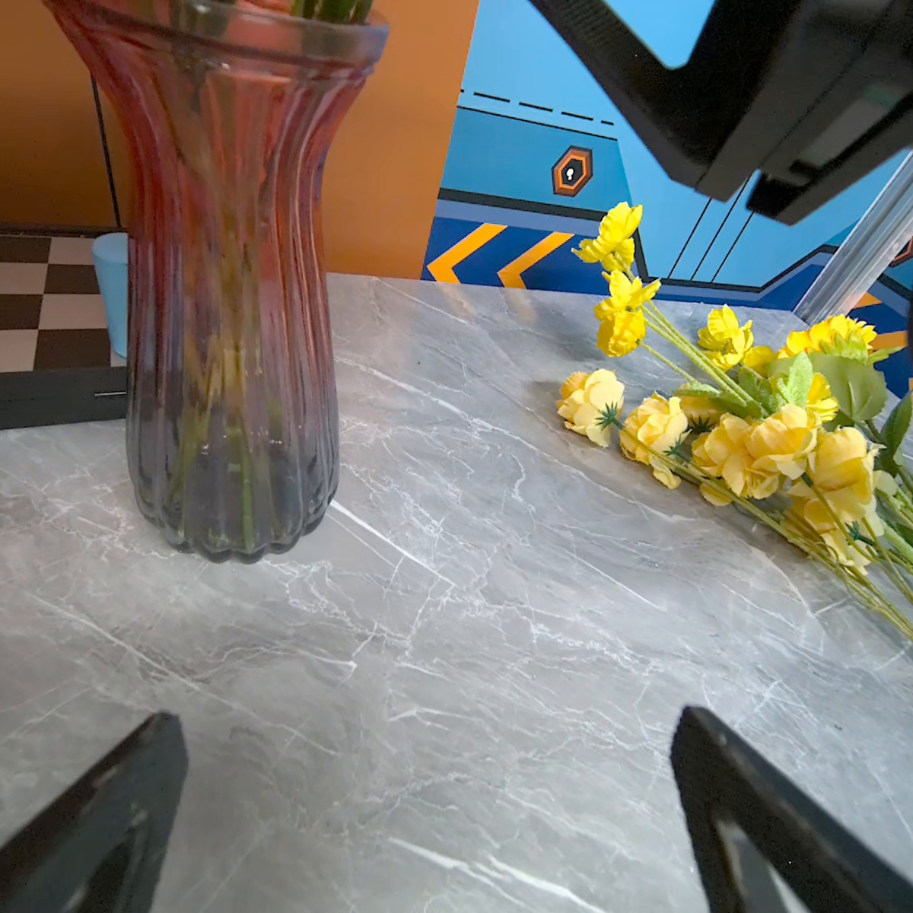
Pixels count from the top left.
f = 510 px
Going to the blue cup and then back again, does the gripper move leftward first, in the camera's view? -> Yes.
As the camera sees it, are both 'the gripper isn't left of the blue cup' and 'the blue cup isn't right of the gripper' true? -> Yes.
